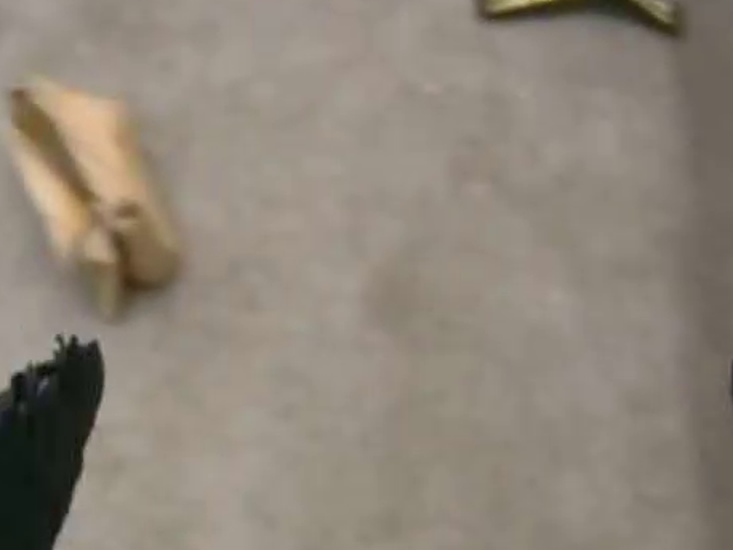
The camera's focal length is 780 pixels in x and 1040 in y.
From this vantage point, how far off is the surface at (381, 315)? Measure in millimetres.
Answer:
559 millimetres
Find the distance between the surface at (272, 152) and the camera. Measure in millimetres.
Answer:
673 millimetres
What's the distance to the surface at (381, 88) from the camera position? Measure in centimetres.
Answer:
72.0 centimetres
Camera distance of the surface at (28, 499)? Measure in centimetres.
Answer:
9.6 centimetres
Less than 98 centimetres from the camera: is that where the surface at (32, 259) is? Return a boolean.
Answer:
true
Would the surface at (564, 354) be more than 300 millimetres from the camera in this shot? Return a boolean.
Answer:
true
